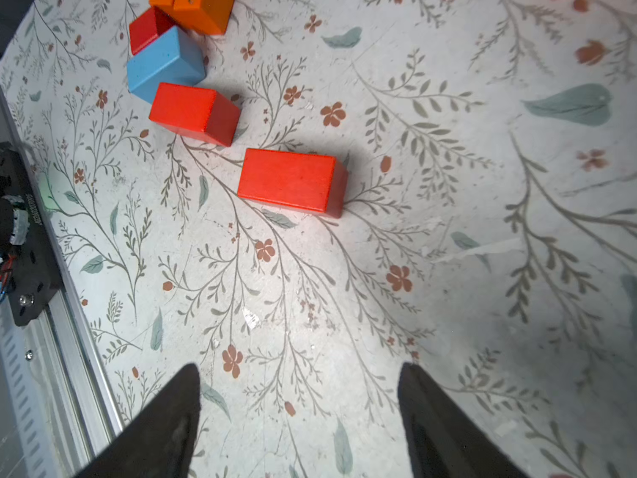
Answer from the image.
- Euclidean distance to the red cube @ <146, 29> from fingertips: 10.5 inches
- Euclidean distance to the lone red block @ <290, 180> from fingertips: 3.8 inches
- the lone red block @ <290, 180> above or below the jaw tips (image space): above
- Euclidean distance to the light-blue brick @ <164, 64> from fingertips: 9.0 inches
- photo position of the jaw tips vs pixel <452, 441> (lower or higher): higher
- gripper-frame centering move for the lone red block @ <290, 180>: left: 0.3 inches, up: 1.4 inches
